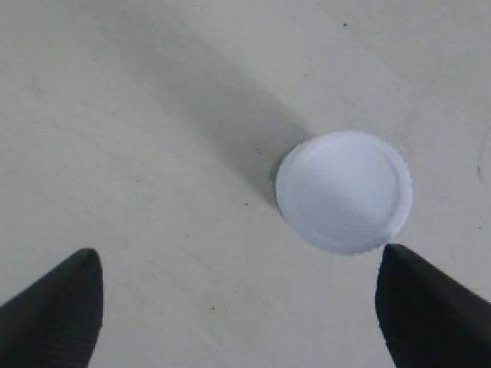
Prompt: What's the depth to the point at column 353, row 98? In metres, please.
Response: 0.196 m

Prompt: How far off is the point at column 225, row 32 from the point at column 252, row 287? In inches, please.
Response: 4.6 in

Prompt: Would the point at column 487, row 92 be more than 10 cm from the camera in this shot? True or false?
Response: true

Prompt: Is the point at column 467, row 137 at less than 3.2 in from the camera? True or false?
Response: false

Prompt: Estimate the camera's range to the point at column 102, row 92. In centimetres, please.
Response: 19.6 cm

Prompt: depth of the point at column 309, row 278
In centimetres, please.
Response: 19.6 cm

